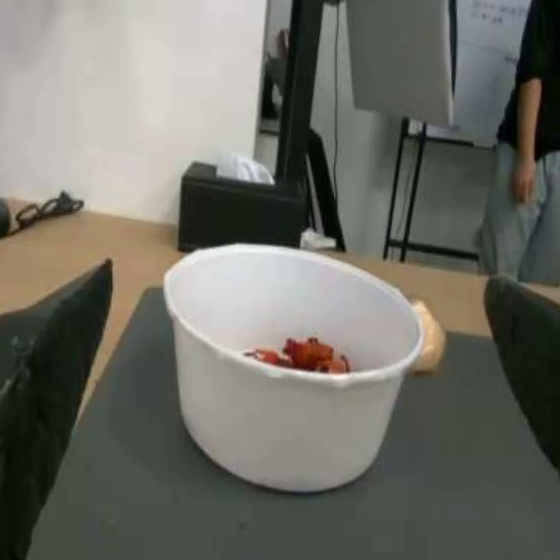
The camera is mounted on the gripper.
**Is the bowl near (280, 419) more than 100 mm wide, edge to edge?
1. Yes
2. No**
1

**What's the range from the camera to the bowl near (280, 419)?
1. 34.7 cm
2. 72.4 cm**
1

